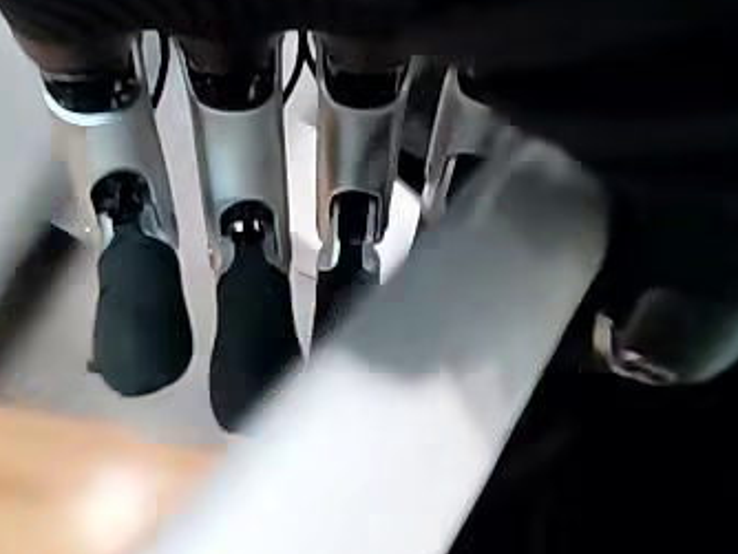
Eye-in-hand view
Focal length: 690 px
What's the distance from my viewpoint to the surface at 520,34, in inches? -> About 2.8 inches.
Straight-line distance, the surface at 301,393 to the surface at 343,164, in inches? -> About 2.6 inches.
what depth is the surface at 343,164 at
Give it in inches. -> About 5.9 inches.
Let me know the depth of the surface at 482,416. Give it in inches. -> About 4.0 inches.
